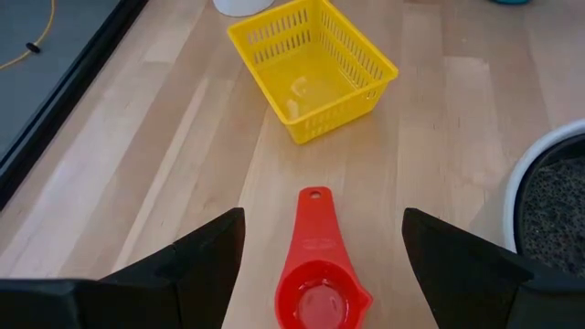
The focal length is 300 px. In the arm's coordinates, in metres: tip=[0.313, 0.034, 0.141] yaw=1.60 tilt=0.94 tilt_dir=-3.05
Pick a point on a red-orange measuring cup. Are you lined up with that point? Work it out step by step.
Red-orange measuring cup: at (314, 273)
Going straight down, the gripper lands at: (323, 294)
Error right in the image ≈ -0.006 m
Error up in the image ≈ 0.013 m
Image right, in the arm's axes = (cos(yaw), sin(yaw)) = (cos(1.60), sin(1.60)) = (-0.029, 1.000)
Image up, in the arm's axes = (-sin(yaw), cos(yaw)) = (-1.000, -0.029)
Move = error right × image right + error up × image up = -0.006 × (-0.029, 1.000) + 0.013 × (-1.000, -0.029) = (-0.013, -0.006) m
Goal = tip + move = (0.313, 0.034) + (-0.013, -0.006) = (0.300, 0.028) m
Length of the move = √((-0.013)² + (-0.006)²) = 0.014 m
Lined up (within 0.02 m)? 0.014 < 0.02, so yes
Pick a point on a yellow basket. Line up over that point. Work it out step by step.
Yellow basket: at (311, 68)
Going straight down, the gripper lands at: (323, 294)
Error right in the image ≈ -0.002 m
Error up in the image ≈ 0.248 m
Image right, in the arm's axes = (cos(yaw), sin(yaw)) = (cos(1.60), sin(1.60)) = (-0.029, 1.000)
Image up, in the arm's axes = (-sin(yaw), cos(yaw)) = (-1.000, -0.029)
Move = error right × image right + error up × image up = -0.002 × (-0.029, 1.000) + 0.248 × (-1.000, -0.029) = (-0.248, -0.009) m
Goal = tip + move = (0.313, 0.034) + (-0.248, -0.009) = (0.065, 0.025) m
Length of the move = √((-0.248)² + (-0.009)²) = 0.248 m
Lined up already (within 0.02 m)? 0.248 ≥ 0.02, so no
